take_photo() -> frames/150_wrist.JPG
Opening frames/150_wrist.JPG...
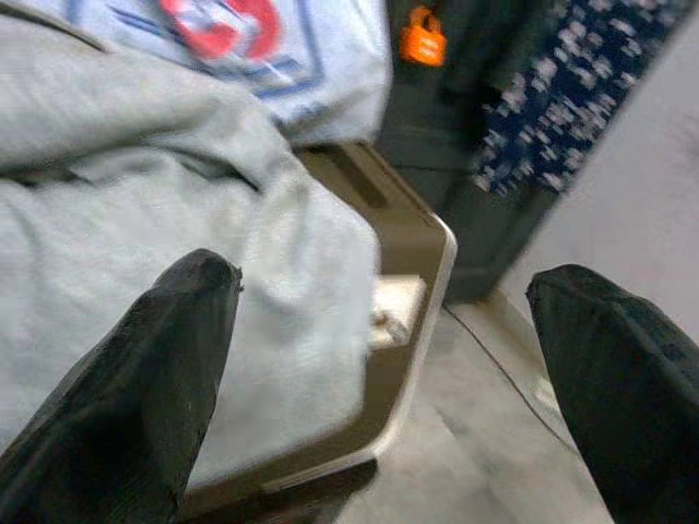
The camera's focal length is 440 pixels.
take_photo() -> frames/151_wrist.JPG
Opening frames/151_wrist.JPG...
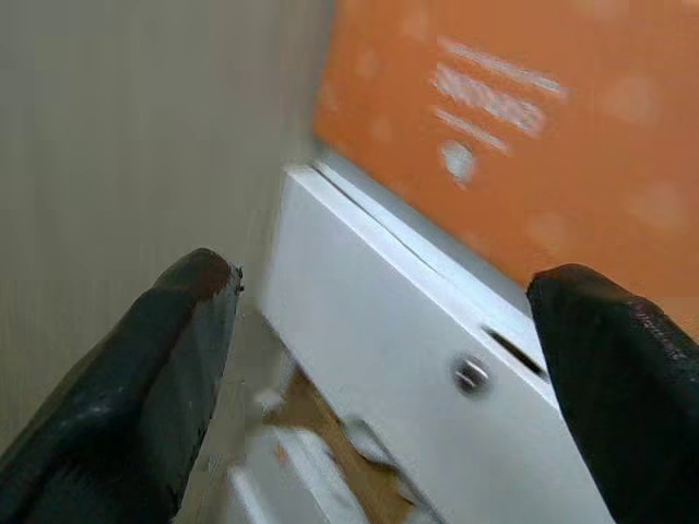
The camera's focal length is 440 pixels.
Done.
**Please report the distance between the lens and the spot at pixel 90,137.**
25 cm

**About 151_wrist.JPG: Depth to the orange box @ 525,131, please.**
21 cm

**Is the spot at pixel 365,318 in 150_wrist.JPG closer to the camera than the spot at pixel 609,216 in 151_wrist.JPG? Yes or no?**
no

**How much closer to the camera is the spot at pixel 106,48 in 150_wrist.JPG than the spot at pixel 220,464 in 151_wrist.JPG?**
33 cm

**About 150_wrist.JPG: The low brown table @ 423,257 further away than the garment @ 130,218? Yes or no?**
yes

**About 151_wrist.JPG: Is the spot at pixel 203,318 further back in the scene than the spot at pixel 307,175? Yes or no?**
no

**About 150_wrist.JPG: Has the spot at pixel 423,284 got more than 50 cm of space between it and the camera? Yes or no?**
no

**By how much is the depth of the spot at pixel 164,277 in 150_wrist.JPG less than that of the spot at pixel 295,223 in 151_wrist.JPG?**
26 cm

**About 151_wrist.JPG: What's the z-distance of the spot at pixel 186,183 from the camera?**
31 cm

